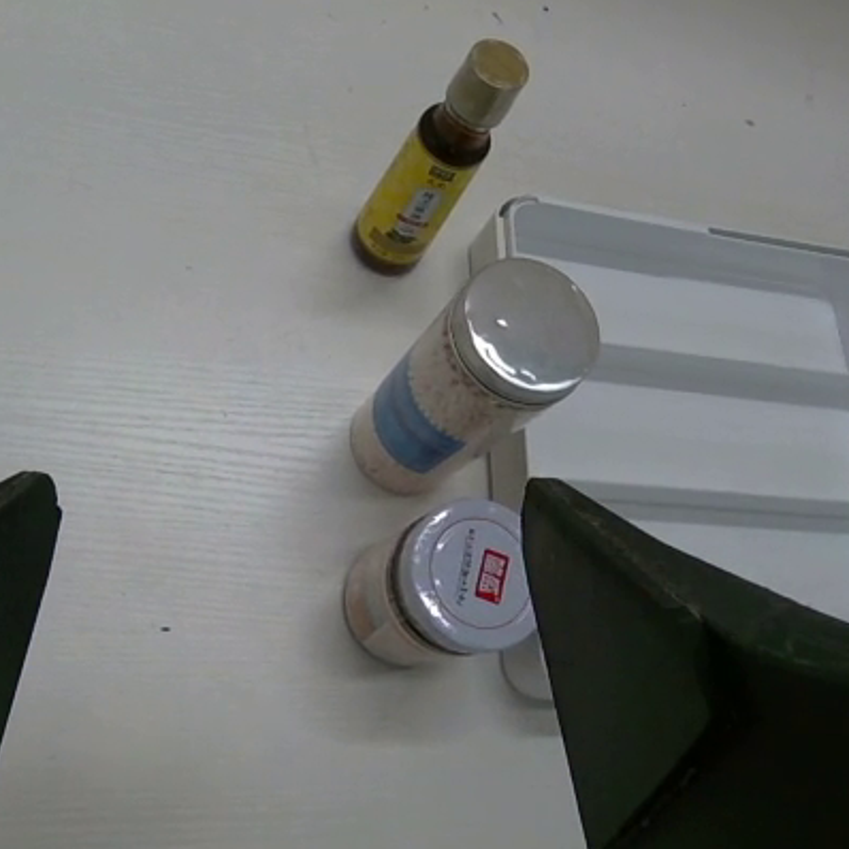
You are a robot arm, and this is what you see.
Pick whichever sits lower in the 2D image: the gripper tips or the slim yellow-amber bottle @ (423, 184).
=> the gripper tips
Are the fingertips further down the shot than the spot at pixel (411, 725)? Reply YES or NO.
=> NO
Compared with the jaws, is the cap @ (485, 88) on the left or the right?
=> right
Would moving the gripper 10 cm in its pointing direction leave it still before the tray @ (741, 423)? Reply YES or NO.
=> YES
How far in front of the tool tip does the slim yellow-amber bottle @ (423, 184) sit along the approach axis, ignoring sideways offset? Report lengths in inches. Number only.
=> 10.3
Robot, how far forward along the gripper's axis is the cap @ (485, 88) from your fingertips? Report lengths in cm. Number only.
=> 24.6
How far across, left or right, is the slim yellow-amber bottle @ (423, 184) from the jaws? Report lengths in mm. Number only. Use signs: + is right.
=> +57
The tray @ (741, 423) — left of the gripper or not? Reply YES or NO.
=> NO
